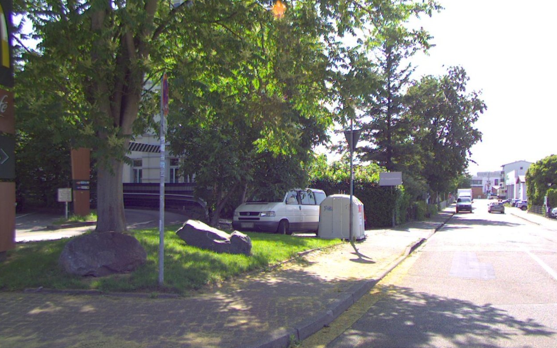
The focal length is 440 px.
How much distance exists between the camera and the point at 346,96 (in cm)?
919

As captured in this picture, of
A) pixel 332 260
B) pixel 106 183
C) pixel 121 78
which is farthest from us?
pixel 332 260

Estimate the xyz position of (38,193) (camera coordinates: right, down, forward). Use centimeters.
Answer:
(-1263, 100, 2287)

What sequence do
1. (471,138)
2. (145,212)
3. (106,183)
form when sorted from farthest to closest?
(471,138), (145,212), (106,183)

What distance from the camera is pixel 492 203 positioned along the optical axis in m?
55.5

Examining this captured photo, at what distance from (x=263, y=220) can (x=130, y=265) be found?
26.0ft

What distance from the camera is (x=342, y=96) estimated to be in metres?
9.37

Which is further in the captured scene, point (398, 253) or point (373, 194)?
point (373, 194)

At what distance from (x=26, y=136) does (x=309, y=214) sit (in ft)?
42.4

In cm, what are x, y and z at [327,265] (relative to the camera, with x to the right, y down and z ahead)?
(101, 183, 895)

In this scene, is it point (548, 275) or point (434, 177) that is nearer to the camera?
point (548, 275)

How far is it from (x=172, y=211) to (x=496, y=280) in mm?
15170

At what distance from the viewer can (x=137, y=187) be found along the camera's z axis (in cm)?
2524

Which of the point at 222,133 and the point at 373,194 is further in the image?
the point at 373,194

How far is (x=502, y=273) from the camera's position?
8.85m

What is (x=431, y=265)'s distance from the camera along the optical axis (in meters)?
9.75

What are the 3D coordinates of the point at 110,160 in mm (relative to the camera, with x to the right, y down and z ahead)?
(-3406, -266, 8853)

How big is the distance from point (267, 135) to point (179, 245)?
3445 millimetres

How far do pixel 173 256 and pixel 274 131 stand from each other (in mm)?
3094

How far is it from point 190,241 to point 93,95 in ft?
11.0

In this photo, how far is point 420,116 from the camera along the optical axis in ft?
131

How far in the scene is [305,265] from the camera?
8.78 m

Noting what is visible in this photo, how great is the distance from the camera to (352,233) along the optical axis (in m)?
14.6
